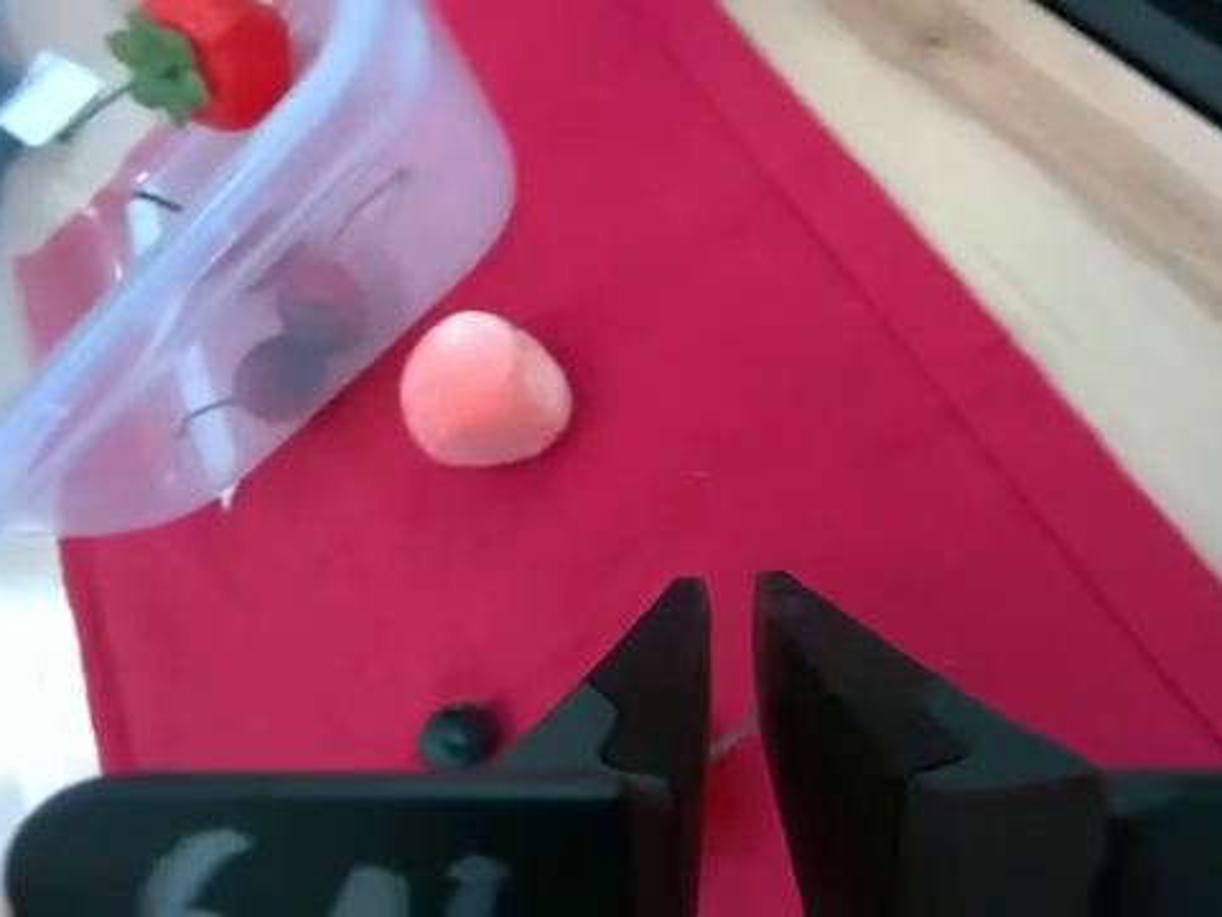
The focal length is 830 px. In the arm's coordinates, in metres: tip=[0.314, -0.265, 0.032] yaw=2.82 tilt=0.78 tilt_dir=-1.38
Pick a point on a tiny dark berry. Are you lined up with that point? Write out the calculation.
Tiny dark berry: at (456, 739)
Going straight down, the gripper lands at: (801, 637)
Gap right in the picture ≈ -0.068 m
Gap up in the picture ≈ -0.016 m
Picture right, in the arm's axes = (cos(yaw), sin(yaw)) = (cos(2.82), sin(2.82)) = (-0.949, 0.316)
Picture up, in the arm's axes = (-sin(yaw), cos(yaw)) = (-0.316, -0.949)
Move = gap right × picture right + gap up × picture up = -0.068 × (-0.949, 0.316) + (-0.016) × (-0.316, -0.949) = (0.070, -0.006) m
New position = tip + move = (0.314, -0.265) + (0.070, -0.006) = (0.384, -0.271) m
Length of the move = √(0.070² + (-0.006)²) = 0.070 m
Lined up (within 0.02 m)? 0.070 ≥ 0.02, so no
